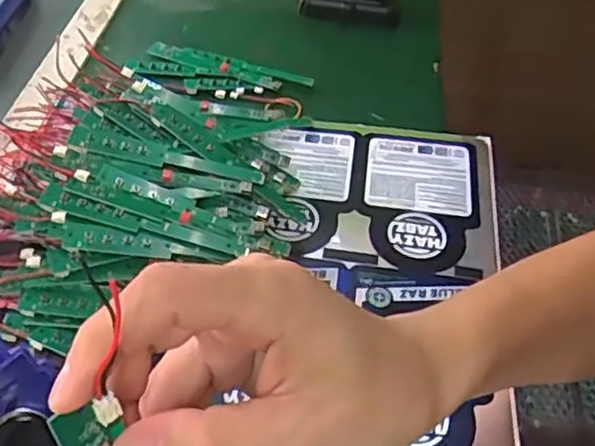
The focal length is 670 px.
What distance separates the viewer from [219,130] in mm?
526

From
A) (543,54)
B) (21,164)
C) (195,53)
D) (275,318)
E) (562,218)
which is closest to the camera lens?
(275,318)

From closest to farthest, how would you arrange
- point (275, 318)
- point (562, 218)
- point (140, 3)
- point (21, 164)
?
point (275, 318) < point (21, 164) < point (140, 3) < point (562, 218)

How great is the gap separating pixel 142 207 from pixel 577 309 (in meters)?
0.277

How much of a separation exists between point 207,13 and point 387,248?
390mm

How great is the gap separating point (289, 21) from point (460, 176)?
0.311 m

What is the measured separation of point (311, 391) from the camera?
0.217 metres

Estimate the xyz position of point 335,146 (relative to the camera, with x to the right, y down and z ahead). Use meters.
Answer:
(0.033, -0.066, 0.571)

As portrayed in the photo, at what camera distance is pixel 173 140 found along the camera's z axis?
49.5 cm

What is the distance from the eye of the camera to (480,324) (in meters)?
0.276

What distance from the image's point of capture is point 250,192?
0.482m

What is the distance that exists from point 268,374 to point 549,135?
1209mm

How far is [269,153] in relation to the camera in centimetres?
52.7

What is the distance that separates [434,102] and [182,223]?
389mm

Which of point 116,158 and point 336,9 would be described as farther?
point 336,9

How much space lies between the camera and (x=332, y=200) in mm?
530

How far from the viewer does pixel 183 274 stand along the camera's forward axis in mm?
195

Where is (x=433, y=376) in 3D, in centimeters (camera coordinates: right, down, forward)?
(4.9, 5.5, 24.4)

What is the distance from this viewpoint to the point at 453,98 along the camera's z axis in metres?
1.216

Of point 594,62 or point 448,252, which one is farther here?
point 594,62

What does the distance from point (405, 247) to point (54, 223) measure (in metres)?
0.248

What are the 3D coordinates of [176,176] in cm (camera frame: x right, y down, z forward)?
(-8.7, -3.4, 47.3)

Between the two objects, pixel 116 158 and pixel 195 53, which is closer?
pixel 116 158
